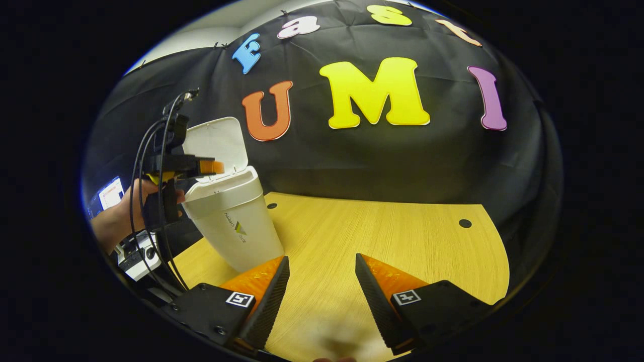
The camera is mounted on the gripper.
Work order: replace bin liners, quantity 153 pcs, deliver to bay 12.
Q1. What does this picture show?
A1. A gripper with two orange fingers faces a wooden table with an open white bin on it, while a hand at the left holds another device in front of a black curtain decorated with colorful letters.

Q2. Which is nearer to the camera, would you say: the wooden table located at 382,236 or the white bin located at 236,226?
A2. white bin

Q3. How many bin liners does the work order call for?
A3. 153 pcs

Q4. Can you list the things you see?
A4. I see a white bin with its lid open, a wooden table, a black curtain with colorful letters, a person's hand with a cabled device, and two orange gripper fingers.

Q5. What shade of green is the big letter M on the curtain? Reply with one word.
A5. Yellow

